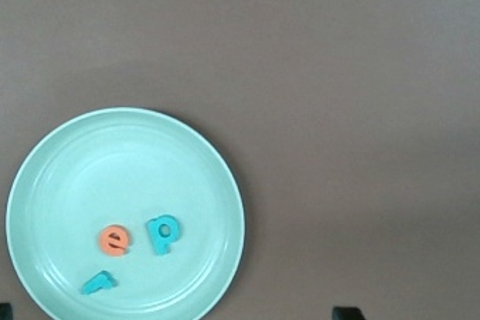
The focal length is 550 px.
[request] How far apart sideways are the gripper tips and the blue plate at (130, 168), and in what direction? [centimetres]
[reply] 5.8 cm to the left
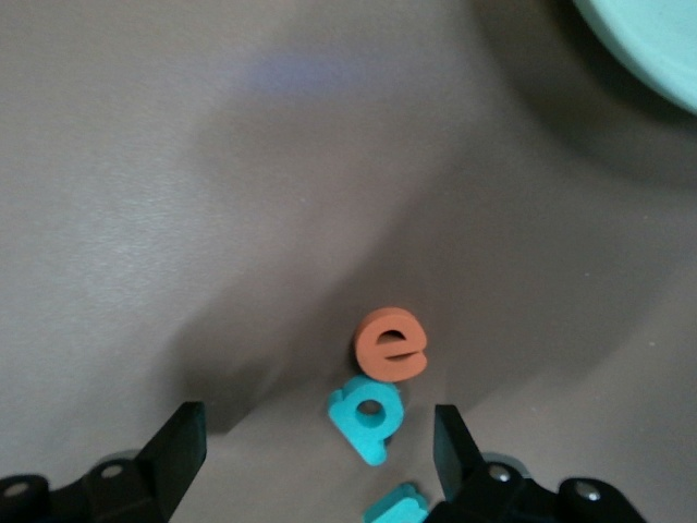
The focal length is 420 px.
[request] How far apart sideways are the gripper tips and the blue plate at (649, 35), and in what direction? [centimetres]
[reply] 10.3 cm to the right
